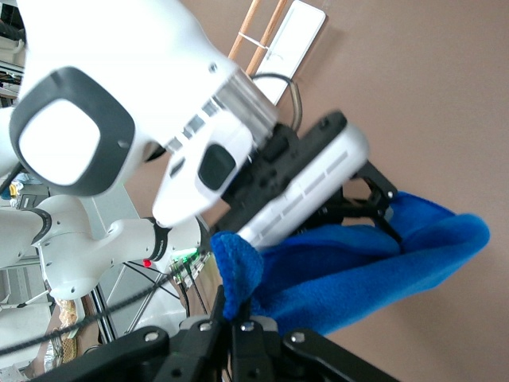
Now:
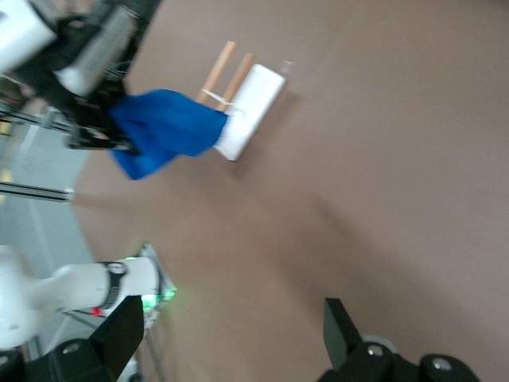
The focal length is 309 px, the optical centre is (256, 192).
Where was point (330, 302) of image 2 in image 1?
on the gripper
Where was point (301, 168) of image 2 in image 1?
[346, 113]
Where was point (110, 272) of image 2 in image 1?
[157, 226]
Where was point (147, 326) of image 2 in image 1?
[194, 277]
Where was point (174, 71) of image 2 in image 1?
[205, 18]
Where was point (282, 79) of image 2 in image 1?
[322, 14]
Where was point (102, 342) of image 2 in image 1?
on the gripper
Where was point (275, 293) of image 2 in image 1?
hidden
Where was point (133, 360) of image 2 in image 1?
[183, 307]
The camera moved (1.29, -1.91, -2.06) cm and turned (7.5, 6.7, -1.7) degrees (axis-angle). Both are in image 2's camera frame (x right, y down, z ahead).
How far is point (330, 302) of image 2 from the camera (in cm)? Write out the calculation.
In image 1: it moves with the camera, so can't triangulate
Depth by eye ≈ 14.0 cm
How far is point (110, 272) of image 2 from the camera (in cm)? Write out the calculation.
In image 1: (157, 226)
Lens distortion: small
With the camera's turn undone = (157, 226) rotated by (-7.5, -6.7, 1.7) degrees = (111, 267)
Parallax in y = 267 − 272 = -5 px, too small to triangulate
Depth by eye ≈ 77.5 cm
